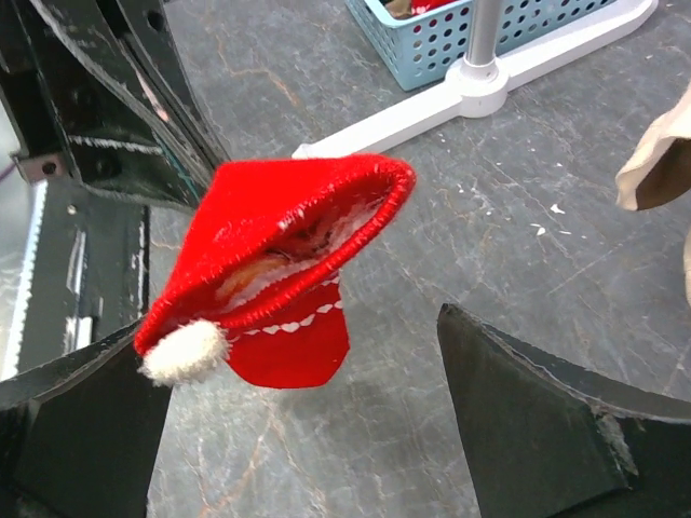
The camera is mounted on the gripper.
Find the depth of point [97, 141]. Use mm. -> 179 millimetres.
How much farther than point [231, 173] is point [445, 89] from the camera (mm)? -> 302 millimetres.
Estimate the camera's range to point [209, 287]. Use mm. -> 92 millimetres.
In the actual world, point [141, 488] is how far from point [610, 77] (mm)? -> 501 millimetres.
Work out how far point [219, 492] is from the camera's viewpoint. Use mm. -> 312 millimetres.
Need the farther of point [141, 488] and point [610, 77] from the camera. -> Point [610, 77].
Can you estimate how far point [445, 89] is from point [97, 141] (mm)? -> 340 millimetres.
